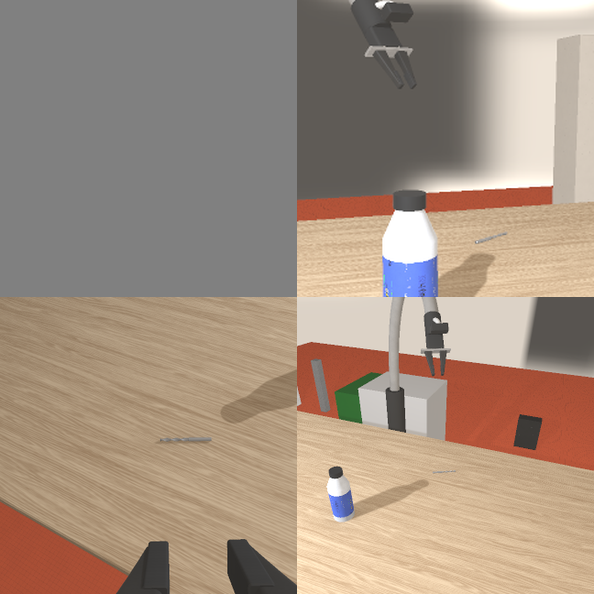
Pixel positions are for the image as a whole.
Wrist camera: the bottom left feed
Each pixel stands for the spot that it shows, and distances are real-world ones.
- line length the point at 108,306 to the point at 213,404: 318 mm
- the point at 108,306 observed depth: 621 mm
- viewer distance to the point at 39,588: 1239 mm
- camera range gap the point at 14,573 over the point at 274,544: 935 mm
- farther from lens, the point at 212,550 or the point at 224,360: The point at 224,360
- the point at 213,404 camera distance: 463 mm
